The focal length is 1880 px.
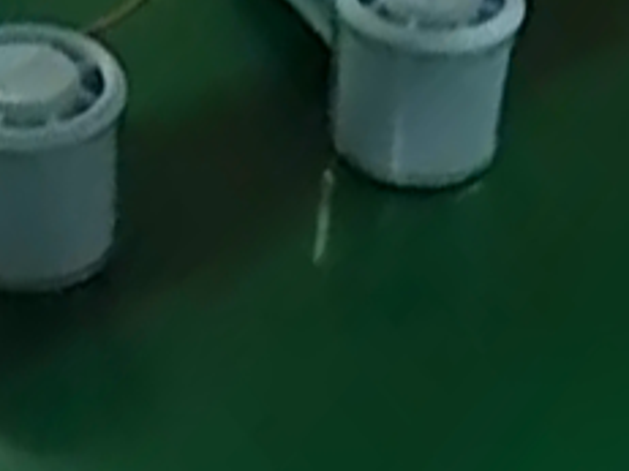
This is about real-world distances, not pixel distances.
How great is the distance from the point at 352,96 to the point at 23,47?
0.358ft

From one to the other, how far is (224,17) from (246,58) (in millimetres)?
18

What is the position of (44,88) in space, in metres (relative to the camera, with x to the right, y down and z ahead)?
(-0.076, -0.041, 0.527)

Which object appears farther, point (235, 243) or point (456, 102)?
point (235, 243)

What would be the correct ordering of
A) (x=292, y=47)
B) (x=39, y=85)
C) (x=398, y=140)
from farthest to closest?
(x=292, y=47) → (x=398, y=140) → (x=39, y=85)

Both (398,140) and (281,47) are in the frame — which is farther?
(281,47)

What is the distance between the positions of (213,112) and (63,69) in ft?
0.66

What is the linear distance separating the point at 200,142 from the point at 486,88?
0.20 meters

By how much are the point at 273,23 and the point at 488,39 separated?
0.479 ft

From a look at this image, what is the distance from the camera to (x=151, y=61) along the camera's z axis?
29.55 inches

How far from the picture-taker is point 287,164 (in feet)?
2.33

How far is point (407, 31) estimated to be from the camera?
0.57 meters

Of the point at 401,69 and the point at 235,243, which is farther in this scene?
the point at 235,243

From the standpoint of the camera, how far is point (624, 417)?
685mm

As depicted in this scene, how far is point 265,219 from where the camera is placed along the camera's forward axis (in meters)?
0.74

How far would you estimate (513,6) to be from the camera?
1.878 feet

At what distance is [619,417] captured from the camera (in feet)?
2.25

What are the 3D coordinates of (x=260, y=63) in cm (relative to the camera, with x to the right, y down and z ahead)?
(-2.1, -6.4, 70.7)

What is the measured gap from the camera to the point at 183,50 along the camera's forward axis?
736 mm

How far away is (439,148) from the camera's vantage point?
1.931 feet

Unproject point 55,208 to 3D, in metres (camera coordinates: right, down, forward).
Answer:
(-0.075, -0.008, 0.543)

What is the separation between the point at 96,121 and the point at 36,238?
0.04 m

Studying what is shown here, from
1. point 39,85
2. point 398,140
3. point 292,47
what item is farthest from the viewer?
point 292,47
